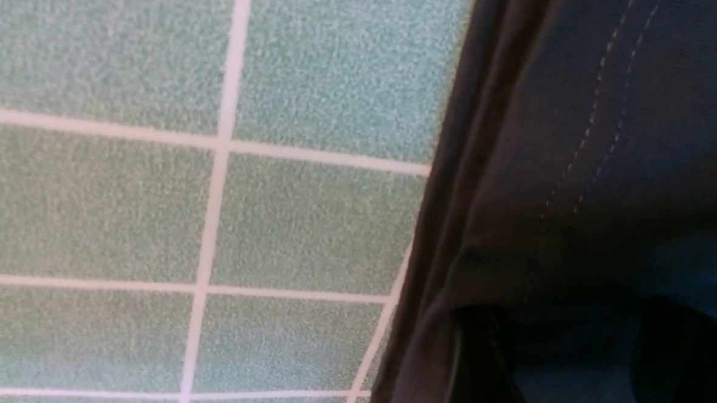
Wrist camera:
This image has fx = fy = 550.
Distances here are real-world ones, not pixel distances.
distance the point at (x=583, y=265) to the point at (x=149, y=260):
3.6 inches
distance between the point at (x=461, y=297) and the point at (x=8, y=126):
3.6 inches
camera range gap the point at (x=461, y=297) over the point at (x=176, y=70):
1.0 inches
the point at (x=149, y=260) range from camera:
4.5 inches
straight-line distance the point at (x=351, y=139) to the point at (x=176, y=70):
1.3 inches
